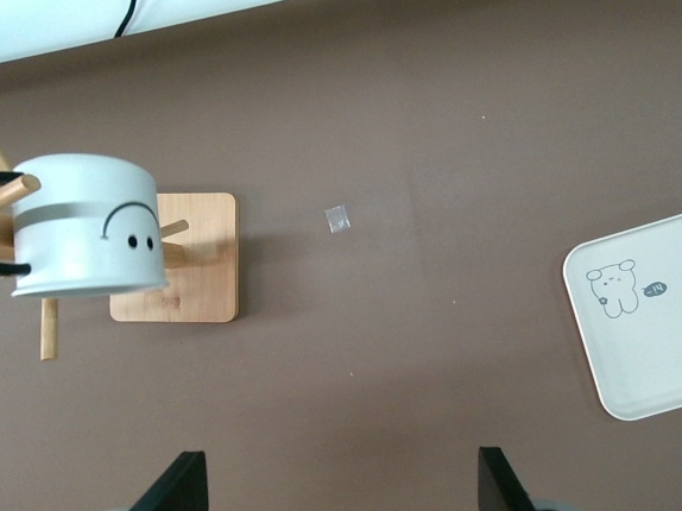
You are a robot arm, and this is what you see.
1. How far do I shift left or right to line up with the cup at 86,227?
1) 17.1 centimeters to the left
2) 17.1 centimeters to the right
1) 17.1 centimeters to the left
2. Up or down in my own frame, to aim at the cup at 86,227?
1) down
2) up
2) up
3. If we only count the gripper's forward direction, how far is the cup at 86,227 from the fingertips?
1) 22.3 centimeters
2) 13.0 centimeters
2) 13.0 centimeters
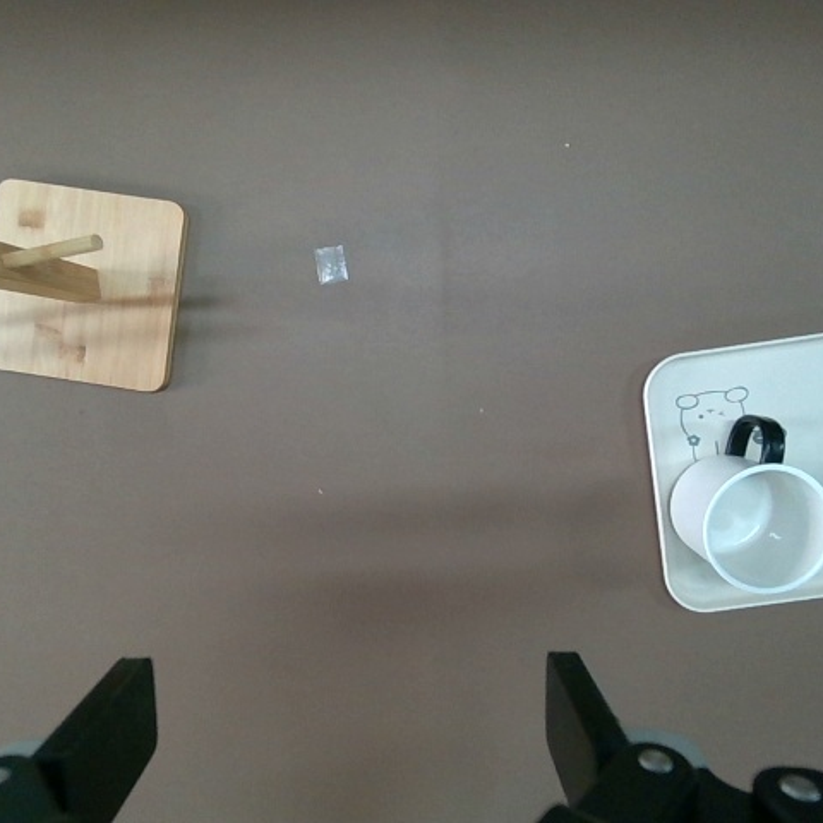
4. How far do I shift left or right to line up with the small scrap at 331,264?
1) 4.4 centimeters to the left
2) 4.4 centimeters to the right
1) 4.4 centimeters to the left
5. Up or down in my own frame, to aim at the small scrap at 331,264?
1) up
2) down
1) up
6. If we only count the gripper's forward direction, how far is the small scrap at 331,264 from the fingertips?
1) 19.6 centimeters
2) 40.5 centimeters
2) 40.5 centimeters
